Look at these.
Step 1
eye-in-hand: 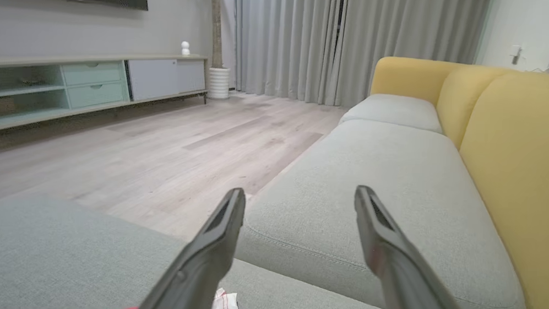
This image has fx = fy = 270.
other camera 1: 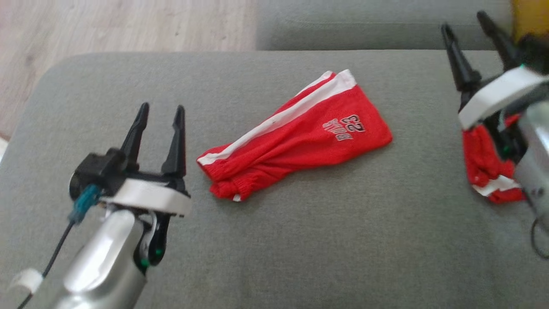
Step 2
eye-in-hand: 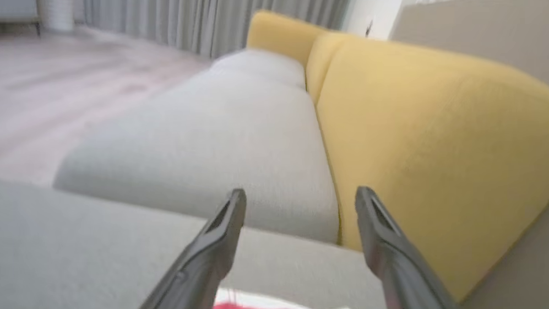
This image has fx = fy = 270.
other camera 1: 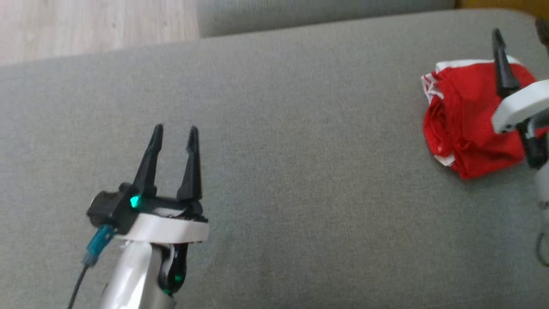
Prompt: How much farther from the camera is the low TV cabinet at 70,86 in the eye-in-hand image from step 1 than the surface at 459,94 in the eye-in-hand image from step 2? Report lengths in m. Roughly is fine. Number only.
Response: 1.5

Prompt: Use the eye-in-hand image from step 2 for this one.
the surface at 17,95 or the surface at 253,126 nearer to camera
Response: surface at 253,126

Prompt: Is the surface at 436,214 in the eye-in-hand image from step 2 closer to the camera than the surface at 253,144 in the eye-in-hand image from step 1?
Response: yes

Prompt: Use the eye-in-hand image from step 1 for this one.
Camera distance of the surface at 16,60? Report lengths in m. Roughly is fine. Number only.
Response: 1.6

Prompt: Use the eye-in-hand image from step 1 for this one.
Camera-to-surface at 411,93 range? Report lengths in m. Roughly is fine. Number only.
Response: 2.3

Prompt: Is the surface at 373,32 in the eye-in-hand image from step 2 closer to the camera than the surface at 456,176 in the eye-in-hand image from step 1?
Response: no

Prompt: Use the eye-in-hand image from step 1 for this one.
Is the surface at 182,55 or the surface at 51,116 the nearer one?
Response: surface at 51,116

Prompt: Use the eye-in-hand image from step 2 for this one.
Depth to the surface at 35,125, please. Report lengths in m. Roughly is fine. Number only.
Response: 1.2

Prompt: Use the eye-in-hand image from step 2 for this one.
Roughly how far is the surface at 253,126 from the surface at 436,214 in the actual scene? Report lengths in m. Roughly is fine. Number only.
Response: 0.5

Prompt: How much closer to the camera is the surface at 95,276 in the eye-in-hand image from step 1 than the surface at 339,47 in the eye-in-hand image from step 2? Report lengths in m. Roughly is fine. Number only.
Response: 1.1

